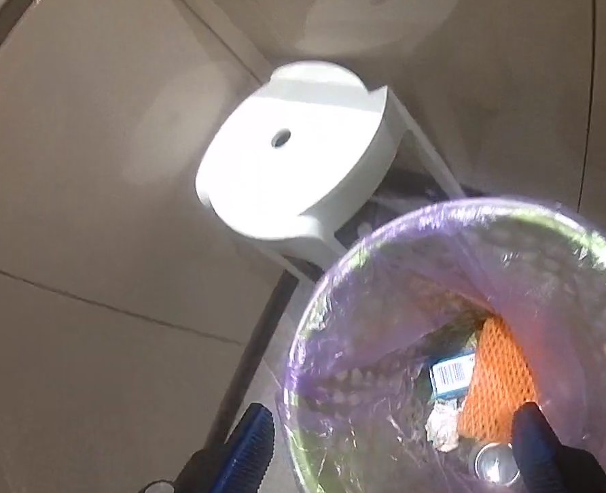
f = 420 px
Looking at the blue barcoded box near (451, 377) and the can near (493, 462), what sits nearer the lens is the can.
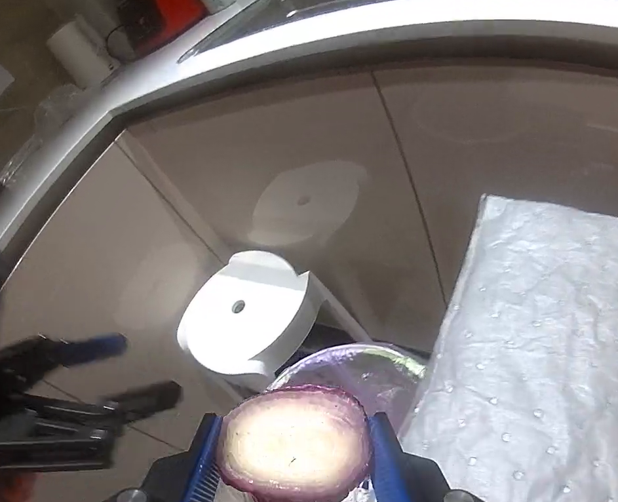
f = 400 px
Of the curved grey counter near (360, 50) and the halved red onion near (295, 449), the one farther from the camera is the curved grey counter.
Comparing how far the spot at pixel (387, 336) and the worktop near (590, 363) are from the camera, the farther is the spot at pixel (387, 336).
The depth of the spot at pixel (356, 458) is 3.8in.
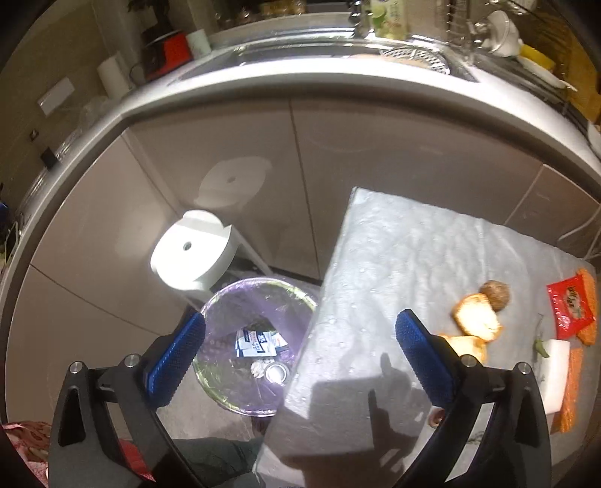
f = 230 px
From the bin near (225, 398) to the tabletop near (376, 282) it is 12.9in.
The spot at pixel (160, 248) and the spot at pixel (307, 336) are 26.6in apart.
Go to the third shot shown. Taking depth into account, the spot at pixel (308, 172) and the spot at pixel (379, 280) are 11.3in apart.
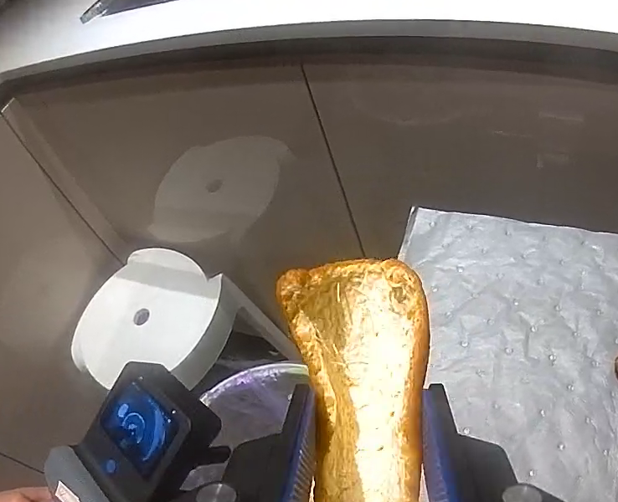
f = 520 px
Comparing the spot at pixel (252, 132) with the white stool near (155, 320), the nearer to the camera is the spot at pixel (252, 132).
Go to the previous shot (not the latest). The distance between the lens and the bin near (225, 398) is 13.1in.
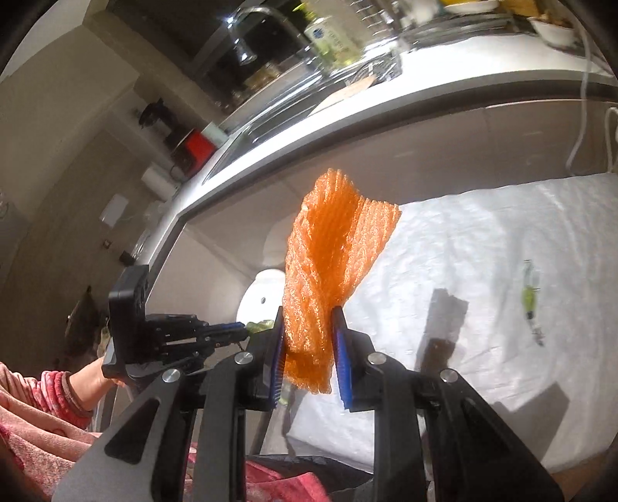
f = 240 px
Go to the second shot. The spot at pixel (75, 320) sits 26.4in from the camera.
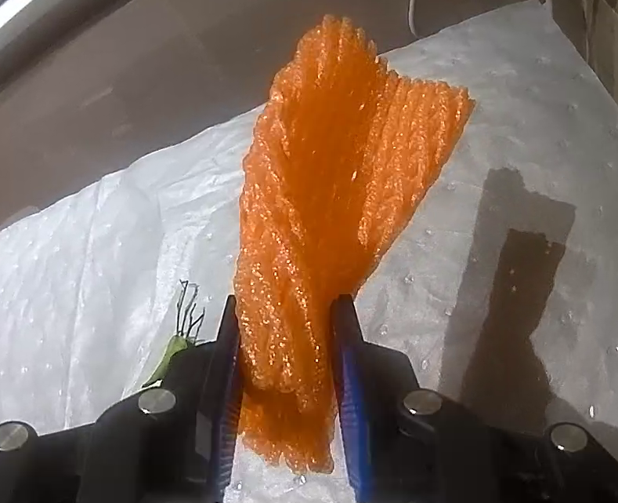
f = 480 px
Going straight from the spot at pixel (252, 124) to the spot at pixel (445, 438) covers 11.8in.
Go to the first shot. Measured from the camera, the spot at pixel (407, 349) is 14.3in away.
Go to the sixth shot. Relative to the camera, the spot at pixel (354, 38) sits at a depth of 5.8in.
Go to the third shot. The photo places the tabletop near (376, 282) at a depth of 9.8in.
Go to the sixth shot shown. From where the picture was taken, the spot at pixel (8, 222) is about 23.0in away.
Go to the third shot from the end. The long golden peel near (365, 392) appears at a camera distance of 4.9in.
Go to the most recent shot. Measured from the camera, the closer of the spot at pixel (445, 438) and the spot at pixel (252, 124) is the spot at pixel (445, 438).
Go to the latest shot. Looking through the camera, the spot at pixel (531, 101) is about 9.7in away.
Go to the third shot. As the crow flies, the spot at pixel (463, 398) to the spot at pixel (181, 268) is 28.4in.
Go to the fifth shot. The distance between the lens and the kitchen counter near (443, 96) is 10.0in.
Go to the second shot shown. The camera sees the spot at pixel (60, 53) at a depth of 37.3in.
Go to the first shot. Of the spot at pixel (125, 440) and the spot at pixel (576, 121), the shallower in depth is the spot at pixel (576, 121).
